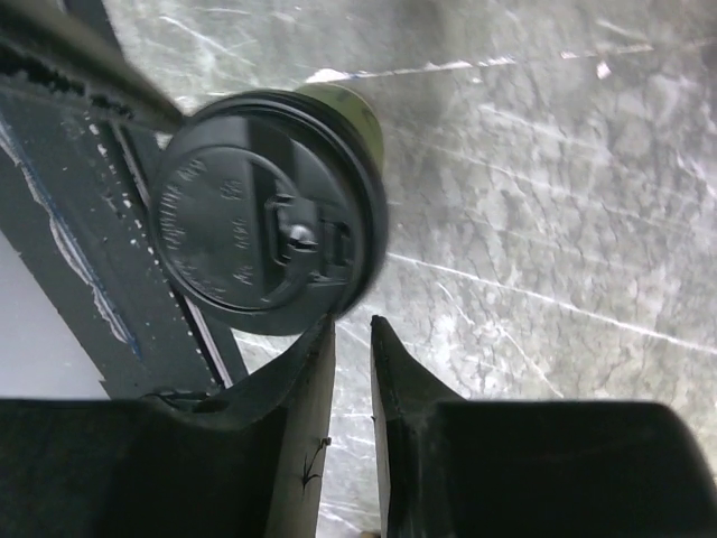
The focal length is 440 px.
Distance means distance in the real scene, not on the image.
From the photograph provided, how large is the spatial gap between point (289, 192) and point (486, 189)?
0.156 meters

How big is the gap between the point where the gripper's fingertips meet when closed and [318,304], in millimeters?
13

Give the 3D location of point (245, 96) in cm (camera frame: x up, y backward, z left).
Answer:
(5.4, -13.9, 3.8)

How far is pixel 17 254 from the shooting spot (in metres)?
0.343

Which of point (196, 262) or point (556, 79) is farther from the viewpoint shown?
point (556, 79)

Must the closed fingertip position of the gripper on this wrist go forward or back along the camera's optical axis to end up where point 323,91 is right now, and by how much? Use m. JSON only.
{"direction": "forward", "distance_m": 0.065}

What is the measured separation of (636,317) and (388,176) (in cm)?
19.6

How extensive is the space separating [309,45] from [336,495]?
0.459 metres

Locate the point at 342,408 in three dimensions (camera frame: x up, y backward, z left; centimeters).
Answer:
(-12.9, -40.1, 2.2)

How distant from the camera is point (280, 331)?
162 mm

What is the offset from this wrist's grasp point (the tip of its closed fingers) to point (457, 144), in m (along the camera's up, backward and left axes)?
(0.088, -0.099, -0.057)

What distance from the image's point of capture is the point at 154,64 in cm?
24.8

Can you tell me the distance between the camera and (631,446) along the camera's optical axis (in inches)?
1.25

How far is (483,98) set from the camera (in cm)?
23.3

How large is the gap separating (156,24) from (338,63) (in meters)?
0.101

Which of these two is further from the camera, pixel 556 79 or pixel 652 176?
pixel 652 176

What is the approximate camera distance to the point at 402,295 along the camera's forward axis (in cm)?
31.6

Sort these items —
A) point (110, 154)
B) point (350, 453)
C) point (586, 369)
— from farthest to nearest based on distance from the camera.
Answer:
point (350, 453) > point (586, 369) > point (110, 154)

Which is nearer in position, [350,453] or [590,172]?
[590,172]

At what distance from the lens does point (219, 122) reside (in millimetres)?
136

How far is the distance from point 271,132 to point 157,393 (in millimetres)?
372

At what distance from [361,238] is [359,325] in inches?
8.07

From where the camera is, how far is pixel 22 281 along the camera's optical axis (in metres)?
0.360

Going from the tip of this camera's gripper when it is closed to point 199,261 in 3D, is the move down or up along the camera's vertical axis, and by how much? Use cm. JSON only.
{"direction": "up", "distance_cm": 2.0}

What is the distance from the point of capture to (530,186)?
257 millimetres

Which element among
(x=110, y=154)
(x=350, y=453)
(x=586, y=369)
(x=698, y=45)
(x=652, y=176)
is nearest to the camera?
(x=698, y=45)

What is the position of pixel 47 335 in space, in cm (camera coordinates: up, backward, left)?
(-6.3, -39.7, 29.0)
